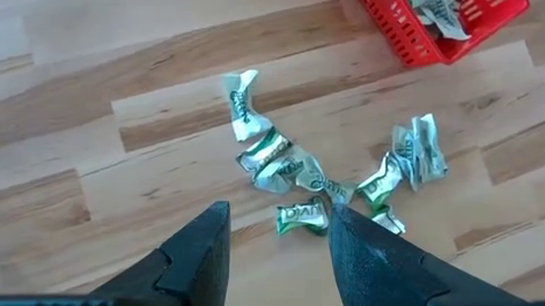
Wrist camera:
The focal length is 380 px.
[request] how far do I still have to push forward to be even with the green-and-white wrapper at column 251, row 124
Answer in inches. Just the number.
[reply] 8.5
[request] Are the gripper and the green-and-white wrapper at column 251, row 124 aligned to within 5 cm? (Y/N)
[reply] Y
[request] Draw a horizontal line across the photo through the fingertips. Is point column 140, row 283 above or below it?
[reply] below
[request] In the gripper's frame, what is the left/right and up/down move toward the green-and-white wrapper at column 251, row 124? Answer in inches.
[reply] 0.4 to the left / 1.0 down
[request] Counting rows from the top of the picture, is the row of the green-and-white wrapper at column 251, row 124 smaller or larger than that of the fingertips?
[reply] smaller
